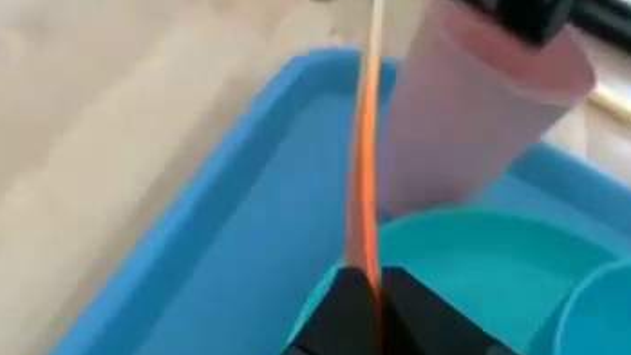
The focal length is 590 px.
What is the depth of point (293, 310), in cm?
26.2
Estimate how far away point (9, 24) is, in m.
0.320
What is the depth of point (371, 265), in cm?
10.4
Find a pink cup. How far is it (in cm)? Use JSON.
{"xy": [487, 89], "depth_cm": 24.1}
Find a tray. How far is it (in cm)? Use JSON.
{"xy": [178, 334], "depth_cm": 23.7}
